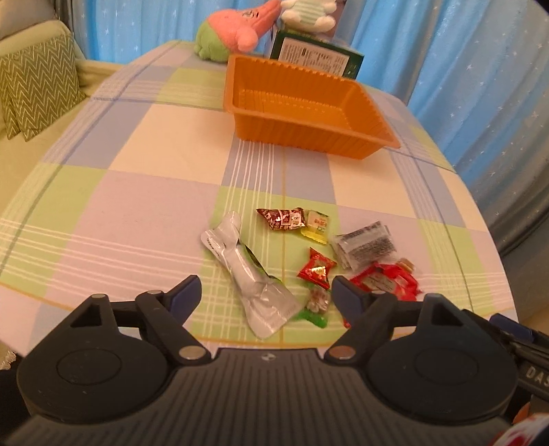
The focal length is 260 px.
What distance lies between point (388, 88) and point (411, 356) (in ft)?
3.130

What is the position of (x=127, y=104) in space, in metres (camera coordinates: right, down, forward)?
(-0.237, -0.190, 0.355)

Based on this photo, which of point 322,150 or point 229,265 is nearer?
point 229,265

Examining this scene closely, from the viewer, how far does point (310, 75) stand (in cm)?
43.6

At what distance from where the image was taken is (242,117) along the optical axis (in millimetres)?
310

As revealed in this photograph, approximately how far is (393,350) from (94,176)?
1.069 ft

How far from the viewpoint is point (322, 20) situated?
41.7cm

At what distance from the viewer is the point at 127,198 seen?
0.250 meters

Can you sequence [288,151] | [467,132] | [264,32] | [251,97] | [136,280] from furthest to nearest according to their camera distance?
[467,132] > [264,32] > [251,97] > [288,151] > [136,280]

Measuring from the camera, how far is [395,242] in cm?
30.6

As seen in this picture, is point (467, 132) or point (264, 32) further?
point (467, 132)

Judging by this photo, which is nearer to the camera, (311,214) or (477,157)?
(311,214)

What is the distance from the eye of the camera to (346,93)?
0.465 metres

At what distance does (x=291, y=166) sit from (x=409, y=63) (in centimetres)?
69.3

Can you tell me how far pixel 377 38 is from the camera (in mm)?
680

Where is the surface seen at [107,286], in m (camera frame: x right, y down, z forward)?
(-0.142, 0.061, 0.190)

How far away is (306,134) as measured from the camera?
34.3cm

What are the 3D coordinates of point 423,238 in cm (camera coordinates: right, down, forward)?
(22.8, 3.2, 32.5)

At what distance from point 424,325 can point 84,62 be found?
1.415 metres

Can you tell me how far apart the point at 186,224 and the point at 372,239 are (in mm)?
201

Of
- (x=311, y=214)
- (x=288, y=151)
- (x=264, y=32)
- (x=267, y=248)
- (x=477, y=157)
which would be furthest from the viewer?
(x=477, y=157)

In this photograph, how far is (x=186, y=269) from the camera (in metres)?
0.222

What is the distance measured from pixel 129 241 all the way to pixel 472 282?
1.527 feet
